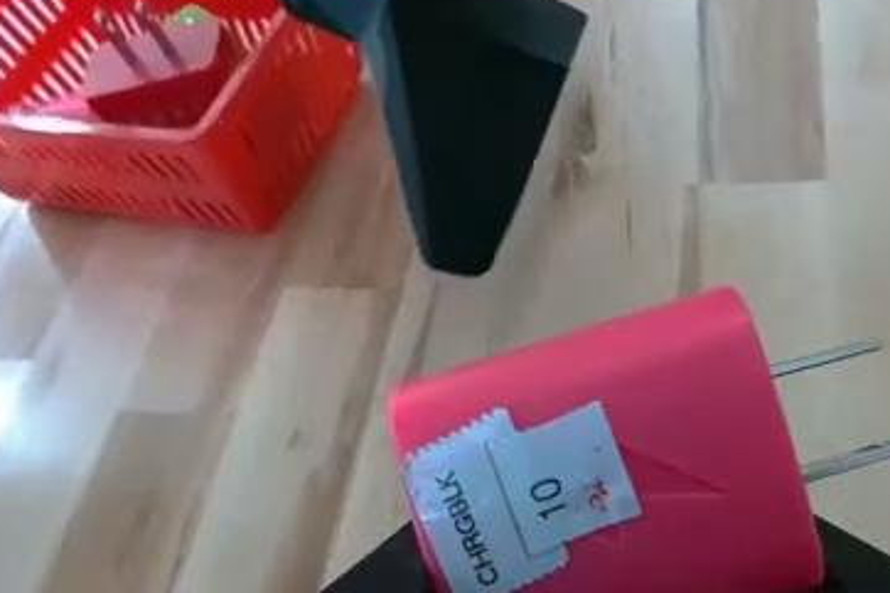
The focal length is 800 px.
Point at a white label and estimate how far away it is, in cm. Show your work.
Location: (559, 458)
Edges: (506, 499), (617, 458)
Span in the image = sqrt((617 - 506)^2 + (499 - 458)^2) = 118 px
Real span: about 1.1 cm
Depth = focal length * real span / span in the image = 800 * 1.1 / 118 = 7.5 cm
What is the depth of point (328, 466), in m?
0.230
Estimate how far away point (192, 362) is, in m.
0.261
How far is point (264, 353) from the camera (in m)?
0.257
